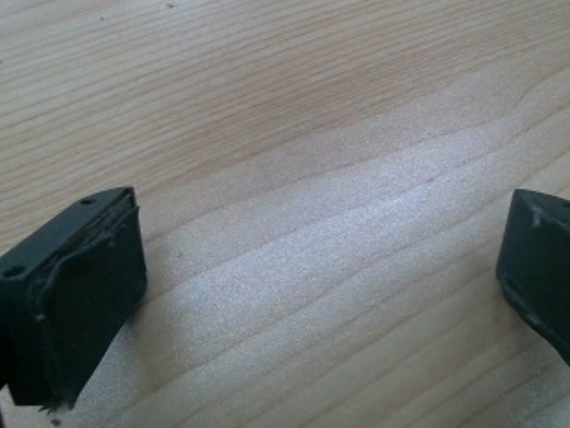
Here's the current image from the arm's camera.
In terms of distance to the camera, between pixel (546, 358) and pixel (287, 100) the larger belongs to pixel (287, 100).
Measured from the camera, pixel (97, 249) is 2.9 inches away.
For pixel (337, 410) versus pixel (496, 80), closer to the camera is pixel (337, 410).
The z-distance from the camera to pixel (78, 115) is 4.8 inches.
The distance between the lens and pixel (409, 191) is 4.5 inches.
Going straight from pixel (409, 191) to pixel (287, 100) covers 1.8 inches.
